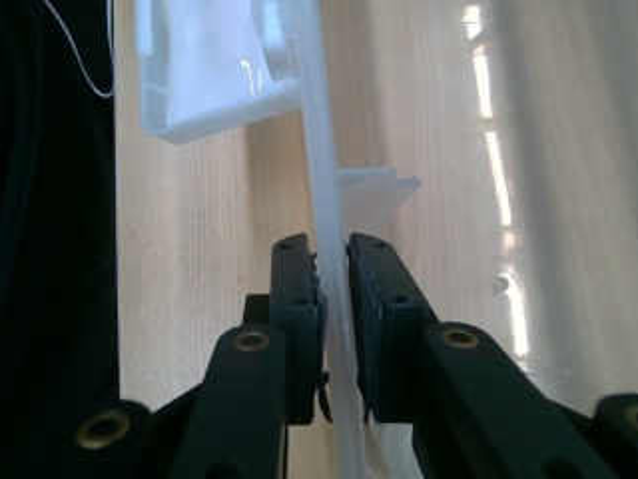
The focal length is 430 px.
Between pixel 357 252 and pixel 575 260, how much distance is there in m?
0.137

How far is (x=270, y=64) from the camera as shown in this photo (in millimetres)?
86

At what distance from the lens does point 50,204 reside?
20.4 cm

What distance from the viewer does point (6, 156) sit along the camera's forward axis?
195 mm

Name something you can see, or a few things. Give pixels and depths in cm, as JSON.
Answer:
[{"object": "white latch", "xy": [210, 60], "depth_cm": 11.9}]

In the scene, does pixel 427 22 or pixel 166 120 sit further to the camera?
pixel 427 22

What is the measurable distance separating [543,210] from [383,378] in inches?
5.75

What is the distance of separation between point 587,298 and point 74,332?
24.0 cm

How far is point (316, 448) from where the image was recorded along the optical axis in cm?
16.9

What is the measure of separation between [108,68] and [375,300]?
26.4cm

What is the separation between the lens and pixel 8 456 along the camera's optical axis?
20.6 cm

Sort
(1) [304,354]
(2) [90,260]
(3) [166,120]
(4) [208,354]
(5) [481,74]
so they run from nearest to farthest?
(1) [304,354]
(3) [166,120]
(4) [208,354]
(5) [481,74]
(2) [90,260]

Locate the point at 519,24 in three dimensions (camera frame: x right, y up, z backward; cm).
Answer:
(9.0, 9.7, -20.1)

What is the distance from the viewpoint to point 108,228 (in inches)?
8.95

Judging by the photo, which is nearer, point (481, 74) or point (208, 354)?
point (208, 354)

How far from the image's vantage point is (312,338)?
70mm

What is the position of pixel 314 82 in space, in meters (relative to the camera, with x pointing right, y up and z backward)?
(-0.001, 0.031, -0.086)

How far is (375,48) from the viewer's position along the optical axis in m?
0.197
